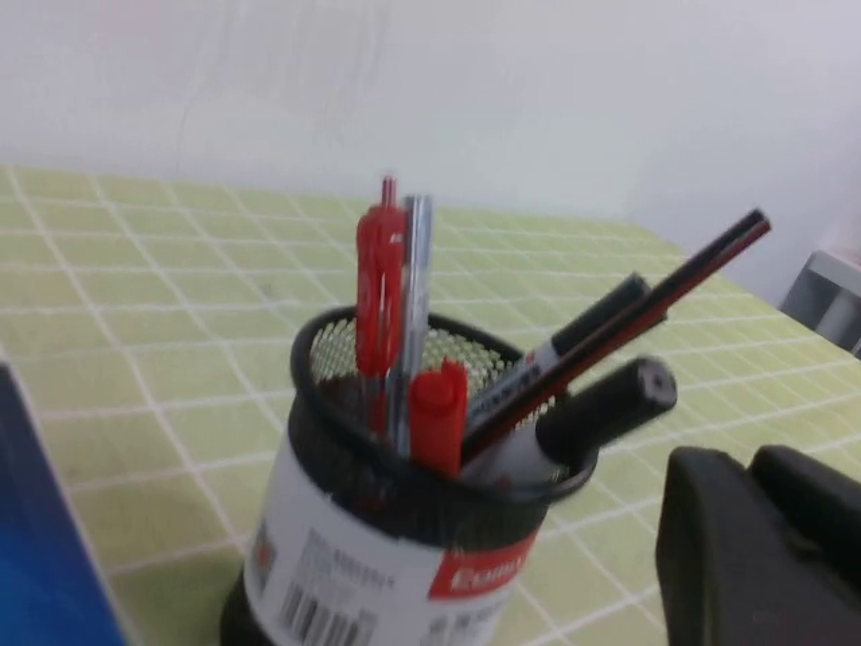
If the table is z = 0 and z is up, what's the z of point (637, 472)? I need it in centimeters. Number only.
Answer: 0.0
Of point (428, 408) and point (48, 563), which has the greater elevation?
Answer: point (428, 408)
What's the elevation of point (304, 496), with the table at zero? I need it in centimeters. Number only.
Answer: 7.6
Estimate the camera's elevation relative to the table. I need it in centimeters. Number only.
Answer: 21.5
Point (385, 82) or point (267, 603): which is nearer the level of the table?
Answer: point (267, 603)
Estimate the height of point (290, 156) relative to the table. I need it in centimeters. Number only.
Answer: 2.8
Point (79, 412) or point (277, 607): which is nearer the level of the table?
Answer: point (79, 412)
